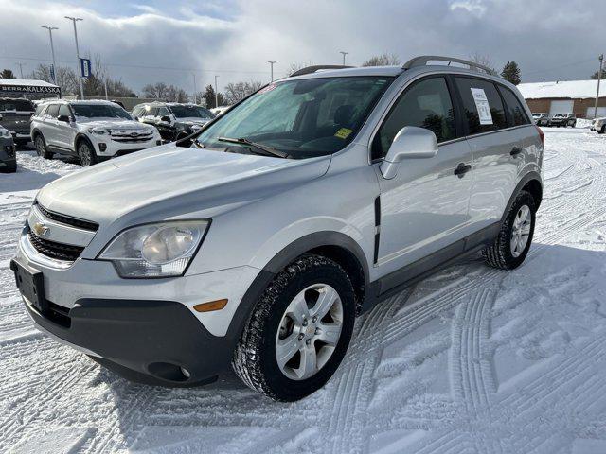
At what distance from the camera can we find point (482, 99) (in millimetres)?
3945

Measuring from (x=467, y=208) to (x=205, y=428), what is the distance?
2.41 m

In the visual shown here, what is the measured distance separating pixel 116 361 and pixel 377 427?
50.0 inches

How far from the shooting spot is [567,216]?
261 inches

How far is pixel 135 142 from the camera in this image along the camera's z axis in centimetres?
1144

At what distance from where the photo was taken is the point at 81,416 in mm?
2465

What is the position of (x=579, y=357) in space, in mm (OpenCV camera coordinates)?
(1727, 818, 3012)

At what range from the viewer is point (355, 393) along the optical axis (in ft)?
8.64

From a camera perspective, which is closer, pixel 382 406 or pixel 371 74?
pixel 382 406

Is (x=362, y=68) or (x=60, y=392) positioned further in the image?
(x=362, y=68)

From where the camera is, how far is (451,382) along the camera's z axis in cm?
274

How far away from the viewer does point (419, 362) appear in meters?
2.94

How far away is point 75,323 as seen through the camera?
2131mm

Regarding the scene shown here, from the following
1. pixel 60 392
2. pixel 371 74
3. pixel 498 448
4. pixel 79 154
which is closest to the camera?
pixel 498 448

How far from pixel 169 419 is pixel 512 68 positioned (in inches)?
3347

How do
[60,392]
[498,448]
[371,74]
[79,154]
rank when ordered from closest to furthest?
1. [498,448]
2. [60,392]
3. [371,74]
4. [79,154]

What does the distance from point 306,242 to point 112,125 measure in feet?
33.7

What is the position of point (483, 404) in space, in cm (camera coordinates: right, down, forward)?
(95, 94, 255)

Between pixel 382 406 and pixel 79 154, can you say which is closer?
pixel 382 406

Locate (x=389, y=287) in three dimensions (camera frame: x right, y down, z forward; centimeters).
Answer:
(55, 38, 304)

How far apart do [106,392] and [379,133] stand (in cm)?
214

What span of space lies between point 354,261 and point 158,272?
113 centimetres

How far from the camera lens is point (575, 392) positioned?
2.67 metres
